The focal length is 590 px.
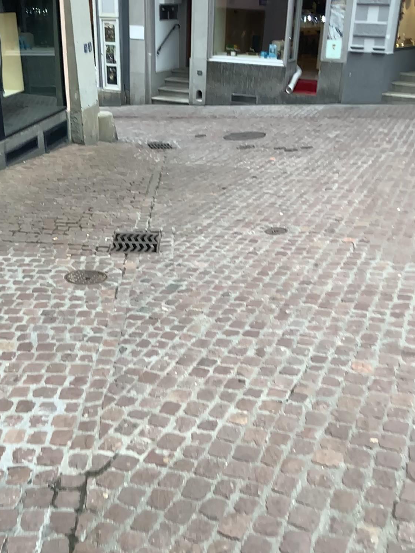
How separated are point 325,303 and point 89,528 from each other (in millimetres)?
2040

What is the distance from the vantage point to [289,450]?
230cm

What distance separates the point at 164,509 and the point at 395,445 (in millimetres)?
926

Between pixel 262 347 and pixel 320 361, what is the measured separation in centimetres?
31

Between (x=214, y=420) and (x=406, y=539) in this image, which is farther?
(x=214, y=420)

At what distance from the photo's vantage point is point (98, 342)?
3.16 meters

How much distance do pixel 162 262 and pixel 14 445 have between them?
216 cm

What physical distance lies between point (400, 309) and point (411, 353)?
1.71 ft

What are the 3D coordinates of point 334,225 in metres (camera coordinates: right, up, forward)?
(1.05, 0.42, 4.96)

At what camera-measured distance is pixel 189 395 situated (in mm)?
2688

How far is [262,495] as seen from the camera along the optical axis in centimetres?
209

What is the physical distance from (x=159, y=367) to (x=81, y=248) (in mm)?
1907

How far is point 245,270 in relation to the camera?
413 centimetres

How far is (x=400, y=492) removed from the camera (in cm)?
208

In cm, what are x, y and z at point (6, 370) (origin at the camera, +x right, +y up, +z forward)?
(-98, -46, 287)

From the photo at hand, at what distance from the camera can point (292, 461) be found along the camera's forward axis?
224 centimetres

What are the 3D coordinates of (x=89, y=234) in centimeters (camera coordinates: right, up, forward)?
(-97, 35, 485)

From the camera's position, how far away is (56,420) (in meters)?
2.52

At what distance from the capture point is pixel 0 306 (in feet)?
11.5
